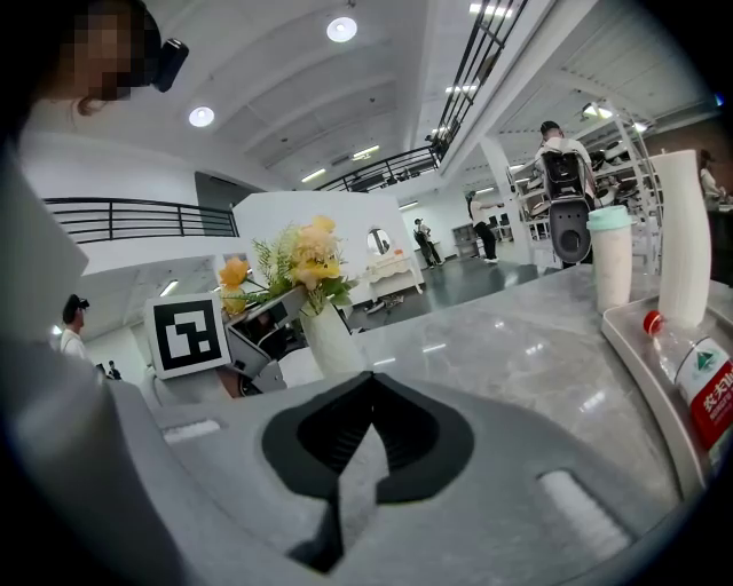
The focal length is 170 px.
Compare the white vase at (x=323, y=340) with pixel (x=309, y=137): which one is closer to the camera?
the white vase at (x=323, y=340)
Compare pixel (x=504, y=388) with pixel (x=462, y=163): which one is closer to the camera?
pixel (x=504, y=388)
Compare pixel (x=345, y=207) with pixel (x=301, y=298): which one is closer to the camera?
pixel (x=301, y=298)
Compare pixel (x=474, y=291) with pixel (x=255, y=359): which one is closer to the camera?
pixel (x=255, y=359)
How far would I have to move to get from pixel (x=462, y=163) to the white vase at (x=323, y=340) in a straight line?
4.83 m
